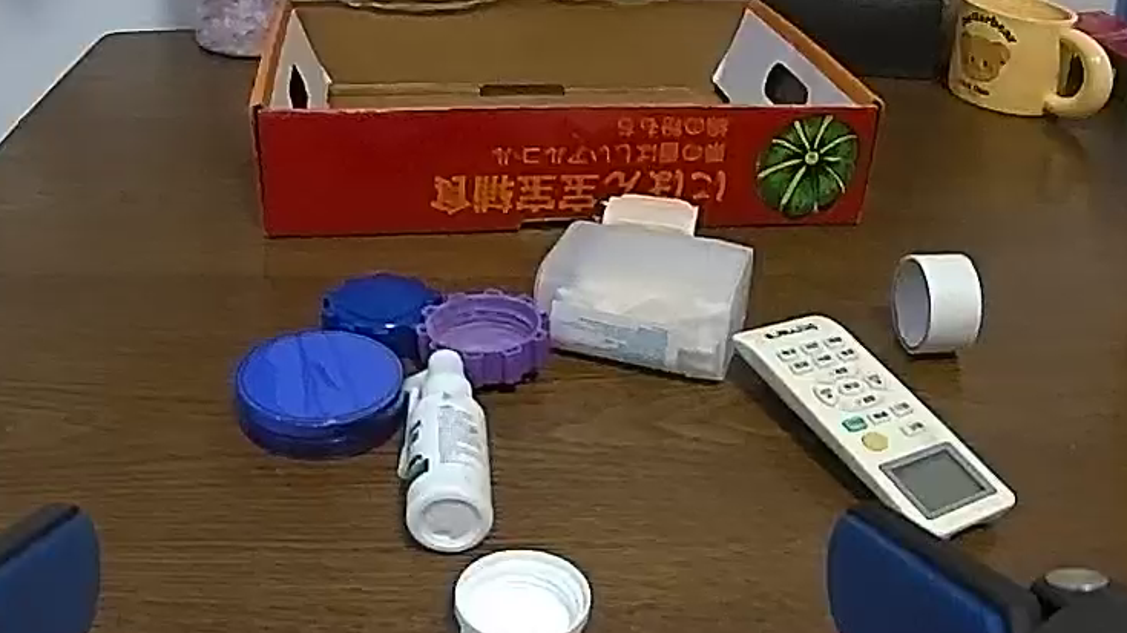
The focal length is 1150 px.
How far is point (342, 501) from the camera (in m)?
0.395
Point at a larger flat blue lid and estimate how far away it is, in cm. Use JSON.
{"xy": [318, 390], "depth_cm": 42.6}
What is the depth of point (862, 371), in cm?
43.5
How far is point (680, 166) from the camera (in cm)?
58.1
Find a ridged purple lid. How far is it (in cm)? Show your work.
Location: (488, 341)
Opposite edges: (416, 340), (548, 340)
Apparent size = 548 - 416 = 132 px
Real size ≈ 5.3 cm
Distance = focal length × real size / apparent size = 1150 × 5.3 / 132 = 46.2 cm
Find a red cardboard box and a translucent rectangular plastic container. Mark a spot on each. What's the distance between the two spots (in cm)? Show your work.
Red cardboard box: pixel (563, 166), depth ≈ 57.5 cm
Translucent rectangular plastic container: pixel (646, 298), depth ≈ 46.1 cm
Difference across the image ≈ 6.5 cm
Depth difference = 57.5 - 46.1 = 11.4 cm
Straight-line distance = √(difference across the image² + depth difference²) = √(6.5² + 11.4²) = 13.1 cm
